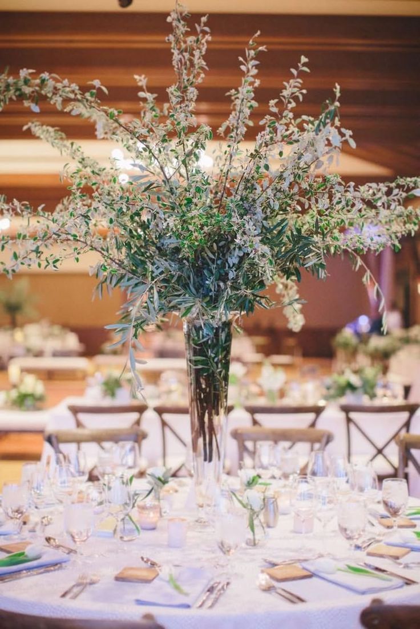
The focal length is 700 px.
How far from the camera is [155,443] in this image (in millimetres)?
4918

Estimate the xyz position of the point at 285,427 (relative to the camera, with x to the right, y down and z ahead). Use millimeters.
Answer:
(512, 770, 4789)

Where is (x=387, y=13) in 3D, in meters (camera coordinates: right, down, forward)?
(1.21, -2.06, 4.78)

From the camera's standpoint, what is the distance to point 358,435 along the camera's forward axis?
4.98m

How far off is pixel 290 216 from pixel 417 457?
9.74 feet

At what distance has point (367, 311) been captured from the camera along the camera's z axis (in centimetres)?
1745

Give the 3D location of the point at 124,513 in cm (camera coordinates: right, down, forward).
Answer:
(-26, 60, 210)

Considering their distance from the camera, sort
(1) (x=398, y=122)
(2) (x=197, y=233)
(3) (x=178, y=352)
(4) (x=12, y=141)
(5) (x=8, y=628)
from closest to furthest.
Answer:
1. (5) (x=8, y=628)
2. (2) (x=197, y=233)
3. (1) (x=398, y=122)
4. (4) (x=12, y=141)
5. (3) (x=178, y=352)

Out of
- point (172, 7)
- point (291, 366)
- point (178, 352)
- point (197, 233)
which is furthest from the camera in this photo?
point (291, 366)

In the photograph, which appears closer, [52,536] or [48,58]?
[52,536]

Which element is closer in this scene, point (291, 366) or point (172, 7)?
point (172, 7)

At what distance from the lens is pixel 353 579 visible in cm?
177

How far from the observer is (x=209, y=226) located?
84.6 inches

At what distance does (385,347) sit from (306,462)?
6.06 meters

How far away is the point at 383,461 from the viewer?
4.73m

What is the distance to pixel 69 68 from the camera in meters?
4.90

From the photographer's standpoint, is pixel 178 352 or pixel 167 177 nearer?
pixel 167 177

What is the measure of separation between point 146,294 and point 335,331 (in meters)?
15.6

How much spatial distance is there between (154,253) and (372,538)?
1.11 meters

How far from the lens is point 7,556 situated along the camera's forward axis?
1.93 metres

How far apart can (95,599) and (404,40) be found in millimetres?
4400

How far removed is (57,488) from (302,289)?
1496 centimetres

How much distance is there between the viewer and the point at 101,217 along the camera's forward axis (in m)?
2.25
